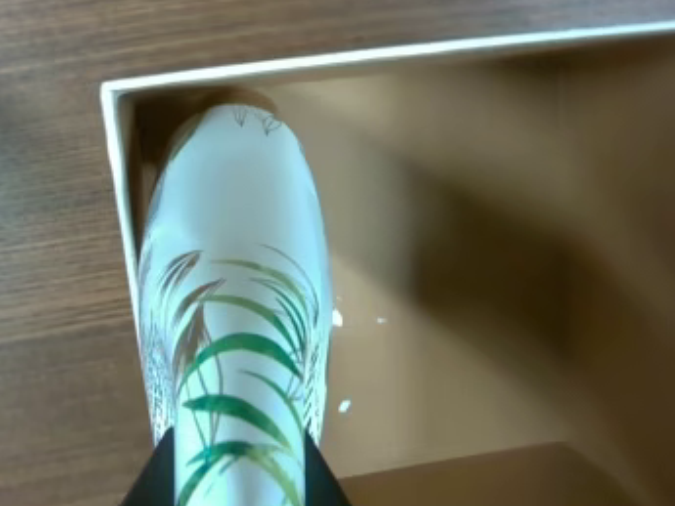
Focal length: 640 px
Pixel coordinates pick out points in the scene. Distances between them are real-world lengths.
[request] distance from the spot at pixel (630, 61) to the spot at pixel (468, 71)? No need to be exact. Say it as you would aloud.
[reply] two inches
[request] dist the spot at pixel (407, 104) to the spot at pixel (24, 237)? No need to be exact. Say it as you would aloud.
[reply] seven inches
[request] depth from camera for the spot at pixel (576, 167)
No need to be exact. Say it as you would aloud.
[reply] eleven inches
[request] Relative to the camera, is the spot at pixel (24, 237) farther off than the spot at pixel (599, 16)? Reply YES or NO.
[reply] NO
